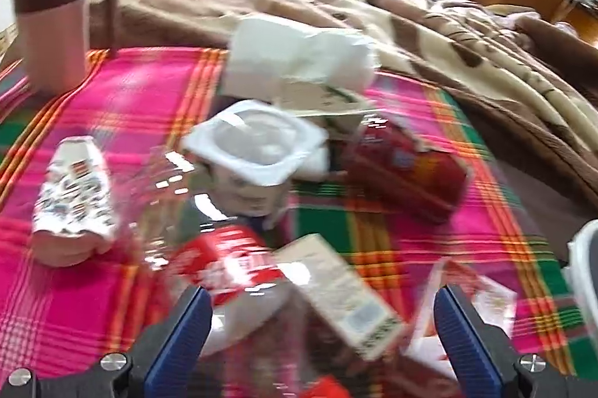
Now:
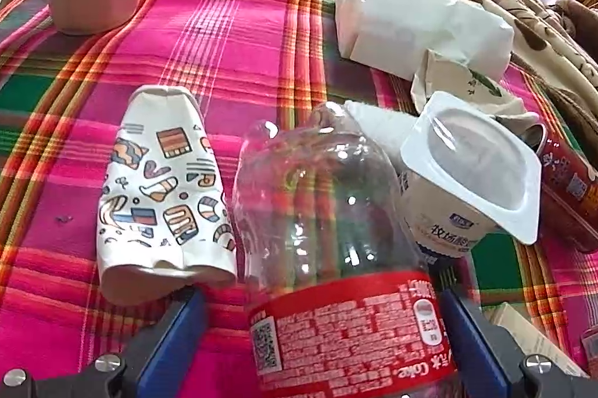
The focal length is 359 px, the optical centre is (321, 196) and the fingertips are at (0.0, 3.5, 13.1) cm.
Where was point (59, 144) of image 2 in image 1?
[25, 165]
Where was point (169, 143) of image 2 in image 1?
[78, 170]
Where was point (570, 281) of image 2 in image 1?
[421, 250]
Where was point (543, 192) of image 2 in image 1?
[366, 166]
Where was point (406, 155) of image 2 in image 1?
[190, 142]
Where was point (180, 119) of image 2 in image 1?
[84, 156]
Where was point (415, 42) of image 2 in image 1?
[274, 72]
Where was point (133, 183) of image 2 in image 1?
[56, 192]
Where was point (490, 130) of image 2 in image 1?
[278, 118]
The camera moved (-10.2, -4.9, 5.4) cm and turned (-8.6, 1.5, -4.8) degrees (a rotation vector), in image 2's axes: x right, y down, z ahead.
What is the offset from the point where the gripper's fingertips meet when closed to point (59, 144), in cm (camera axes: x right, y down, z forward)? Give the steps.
Match in image 1: (25, 165)
Lens distortion: too large to triangulate
Depth: about 14.1 cm
Right of the camera: about -12.9 cm
Down from the camera: about -2.5 cm
From the fingertips = (right, down, depth) - fingertips = (-12.9, -2.5, 14.1) - (0.0, 3.5, 13.1) = (-12.9, -6.0, 1.0) cm
If I closed now, would that point be between the fingertips? no
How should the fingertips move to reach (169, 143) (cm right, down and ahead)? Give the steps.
Match in image 1: (78, 170)
Lens distortion: too large to triangulate
Depth: about 12.6 cm
Right of the camera: about -5.7 cm
Down from the camera: about -2.0 cm
From the fingertips = (right, down, depth) - fingertips = (-5.7, -2.0, 12.6) - (0.0, 3.5, 13.1) = (-5.7, -5.5, -0.5) cm
If I closed now, would that point be between the fingertips? no
